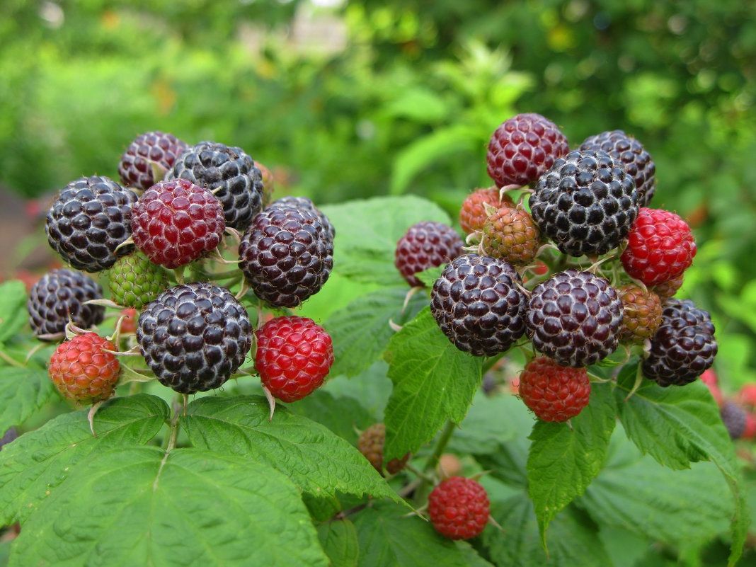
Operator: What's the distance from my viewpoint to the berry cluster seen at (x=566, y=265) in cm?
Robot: 15.1 cm
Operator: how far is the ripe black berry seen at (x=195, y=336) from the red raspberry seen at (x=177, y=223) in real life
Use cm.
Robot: 1.5 cm
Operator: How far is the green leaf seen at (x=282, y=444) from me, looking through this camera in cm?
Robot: 13.6 cm
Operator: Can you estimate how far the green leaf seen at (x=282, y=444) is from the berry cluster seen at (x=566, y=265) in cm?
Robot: 4.9 cm
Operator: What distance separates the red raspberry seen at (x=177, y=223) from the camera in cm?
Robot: 13.7 cm
